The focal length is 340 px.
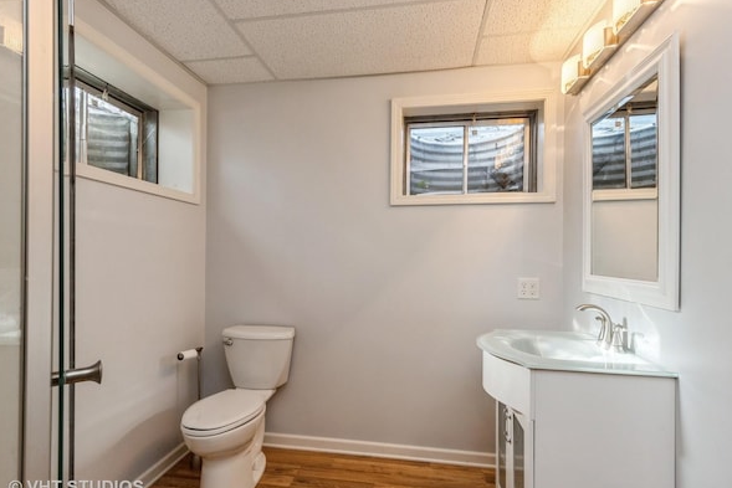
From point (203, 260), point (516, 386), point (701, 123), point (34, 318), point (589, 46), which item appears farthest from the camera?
point (203, 260)

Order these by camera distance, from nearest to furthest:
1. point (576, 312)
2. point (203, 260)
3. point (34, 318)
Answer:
point (34, 318) → point (576, 312) → point (203, 260)

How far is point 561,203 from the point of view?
1940 millimetres

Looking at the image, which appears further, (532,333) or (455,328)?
(455,328)

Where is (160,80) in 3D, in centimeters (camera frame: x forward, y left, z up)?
(187, 112, 89)

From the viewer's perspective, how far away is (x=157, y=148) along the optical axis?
7.02ft

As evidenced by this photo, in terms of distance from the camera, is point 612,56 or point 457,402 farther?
point 457,402

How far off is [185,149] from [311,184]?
2.66ft

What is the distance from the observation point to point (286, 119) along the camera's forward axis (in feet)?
7.23

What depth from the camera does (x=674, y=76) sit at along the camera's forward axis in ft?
3.49

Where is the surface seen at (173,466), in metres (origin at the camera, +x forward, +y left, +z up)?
(1.94, 1.11, -1.28)

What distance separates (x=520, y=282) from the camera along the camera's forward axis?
1.96 metres

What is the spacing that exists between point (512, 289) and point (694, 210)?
1.05 m

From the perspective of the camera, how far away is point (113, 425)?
1583mm

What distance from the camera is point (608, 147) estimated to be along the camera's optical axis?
57.8 inches

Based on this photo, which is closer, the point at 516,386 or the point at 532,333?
the point at 516,386

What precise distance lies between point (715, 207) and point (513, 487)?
1.22 meters

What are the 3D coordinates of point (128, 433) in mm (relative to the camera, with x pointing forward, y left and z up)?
(1669, 1174, -940)

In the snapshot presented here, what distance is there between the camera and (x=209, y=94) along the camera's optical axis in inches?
89.7

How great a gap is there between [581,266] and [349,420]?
1.58 meters

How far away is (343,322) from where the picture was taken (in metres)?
2.12

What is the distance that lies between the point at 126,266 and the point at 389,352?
58.2 inches

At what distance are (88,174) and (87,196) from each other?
0.09 m
